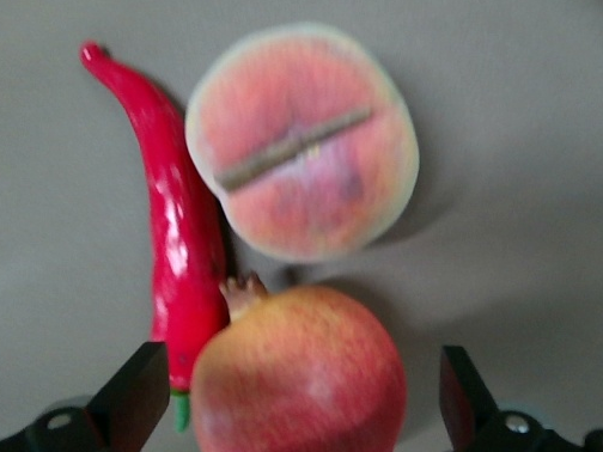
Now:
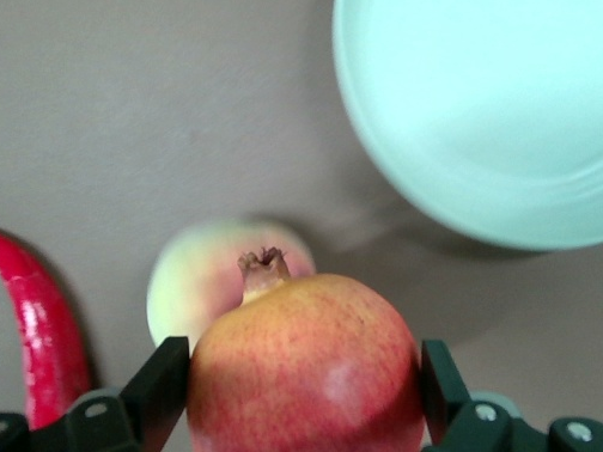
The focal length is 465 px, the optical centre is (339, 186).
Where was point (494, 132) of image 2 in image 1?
out of view
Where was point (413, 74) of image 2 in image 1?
out of view
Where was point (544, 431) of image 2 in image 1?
on the gripper
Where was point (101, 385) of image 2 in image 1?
[241, 268]
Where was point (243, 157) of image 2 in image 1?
out of view
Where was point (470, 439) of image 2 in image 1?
on the gripper
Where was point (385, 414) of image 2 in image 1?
moved
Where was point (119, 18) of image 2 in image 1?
out of view
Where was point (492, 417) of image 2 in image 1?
on the gripper
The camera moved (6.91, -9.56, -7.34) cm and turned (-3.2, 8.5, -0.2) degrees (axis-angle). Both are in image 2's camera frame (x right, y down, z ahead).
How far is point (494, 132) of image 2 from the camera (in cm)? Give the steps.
In image 1: out of view, so can't triangulate
Depth ≈ 26.0 cm
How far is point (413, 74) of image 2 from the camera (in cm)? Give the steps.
In image 1: out of view, so can't triangulate
Depth ≈ 25.5 cm
